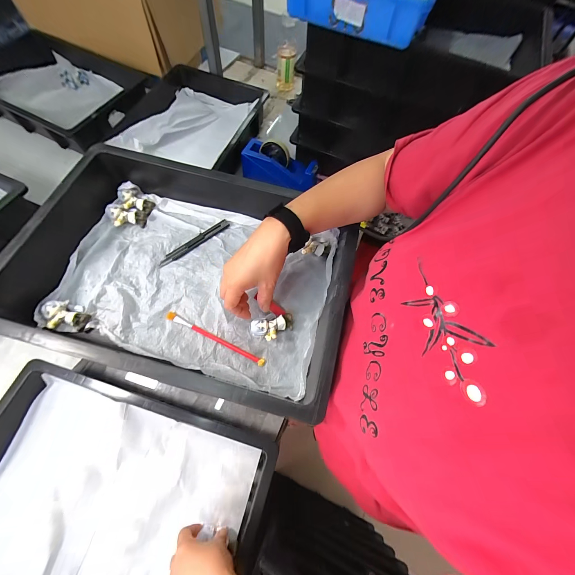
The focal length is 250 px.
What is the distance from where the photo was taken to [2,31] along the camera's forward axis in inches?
49.44

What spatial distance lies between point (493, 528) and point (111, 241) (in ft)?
1.795

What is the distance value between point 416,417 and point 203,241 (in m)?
0.394

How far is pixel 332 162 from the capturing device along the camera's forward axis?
24.15 inches

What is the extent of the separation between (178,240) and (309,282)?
0.777 feet

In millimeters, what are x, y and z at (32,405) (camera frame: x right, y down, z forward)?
(-442, 204, 440)

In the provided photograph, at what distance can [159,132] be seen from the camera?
65.2 cm

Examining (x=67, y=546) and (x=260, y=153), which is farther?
(x=260, y=153)

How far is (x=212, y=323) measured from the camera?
39.0cm

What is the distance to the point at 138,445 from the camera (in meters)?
0.423

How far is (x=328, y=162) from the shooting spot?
61.6cm

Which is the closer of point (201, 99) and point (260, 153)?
point (260, 153)

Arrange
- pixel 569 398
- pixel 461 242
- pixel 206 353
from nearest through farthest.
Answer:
pixel 569 398
pixel 461 242
pixel 206 353

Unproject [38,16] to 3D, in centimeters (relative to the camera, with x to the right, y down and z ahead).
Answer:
(-69.5, -75.4, 70.9)

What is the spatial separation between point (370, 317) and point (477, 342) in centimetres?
10.0

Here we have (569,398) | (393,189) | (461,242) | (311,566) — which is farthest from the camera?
(311,566)

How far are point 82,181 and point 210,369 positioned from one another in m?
0.374

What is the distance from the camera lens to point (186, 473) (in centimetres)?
42.4

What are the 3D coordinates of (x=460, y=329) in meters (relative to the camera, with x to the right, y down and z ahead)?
(0.126, 0.031, 0.186)

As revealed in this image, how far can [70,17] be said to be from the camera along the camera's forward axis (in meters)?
0.677

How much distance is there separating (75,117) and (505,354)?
3.904 ft

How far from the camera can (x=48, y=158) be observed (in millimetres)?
715

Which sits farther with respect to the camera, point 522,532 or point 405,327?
point 405,327
